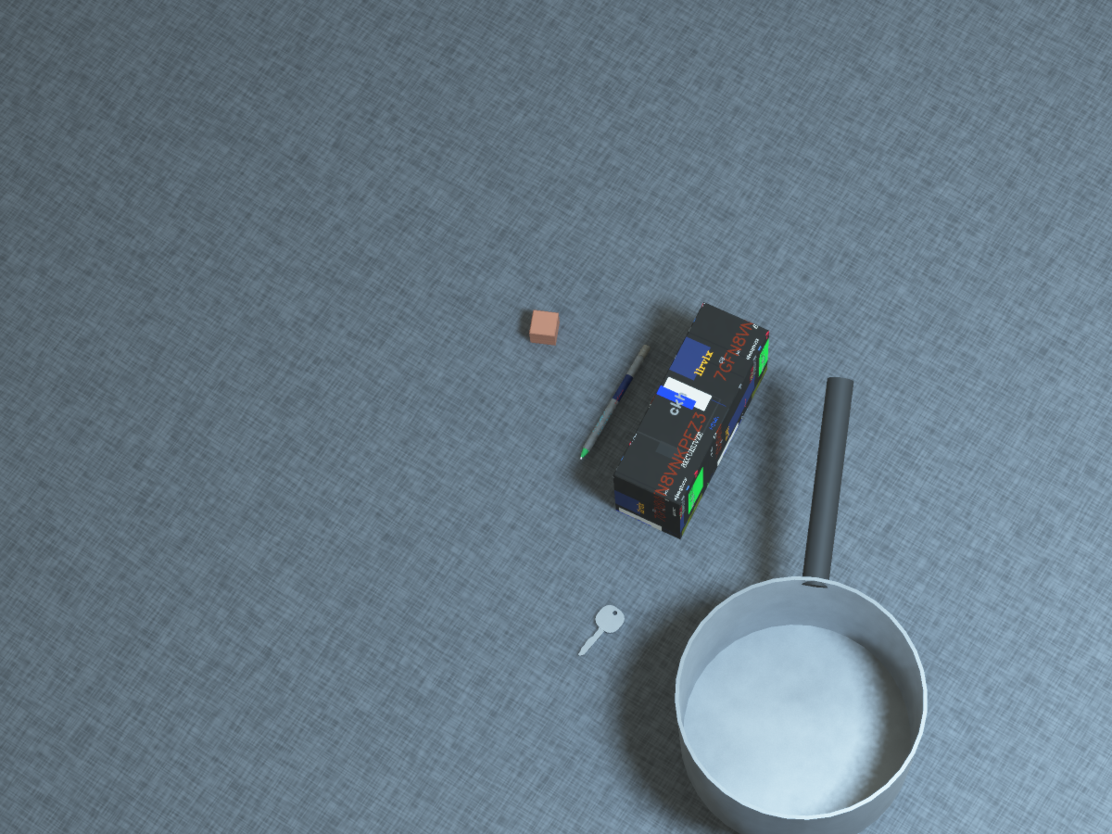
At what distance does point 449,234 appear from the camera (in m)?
2.568

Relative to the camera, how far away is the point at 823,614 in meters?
2.382

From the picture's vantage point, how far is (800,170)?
2.575 m

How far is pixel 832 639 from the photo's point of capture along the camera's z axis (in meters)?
2.409

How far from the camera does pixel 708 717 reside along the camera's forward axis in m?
2.389

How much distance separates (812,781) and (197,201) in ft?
2.504

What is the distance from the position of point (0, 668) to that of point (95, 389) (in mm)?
263

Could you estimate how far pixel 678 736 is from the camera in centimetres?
238.9

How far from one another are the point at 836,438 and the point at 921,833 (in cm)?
33.1

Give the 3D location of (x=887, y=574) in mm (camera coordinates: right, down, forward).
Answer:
(281, 134, 2432)

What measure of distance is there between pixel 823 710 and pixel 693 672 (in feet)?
0.379

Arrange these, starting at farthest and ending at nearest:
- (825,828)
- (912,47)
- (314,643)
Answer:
(912,47) > (314,643) > (825,828)

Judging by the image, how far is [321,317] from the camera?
8.348 feet

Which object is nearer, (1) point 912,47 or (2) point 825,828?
(2) point 825,828

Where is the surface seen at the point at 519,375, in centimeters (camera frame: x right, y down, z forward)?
(-3.2, -3.6, 251.5)

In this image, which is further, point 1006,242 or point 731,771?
point 1006,242

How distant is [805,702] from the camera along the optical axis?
94.10 inches
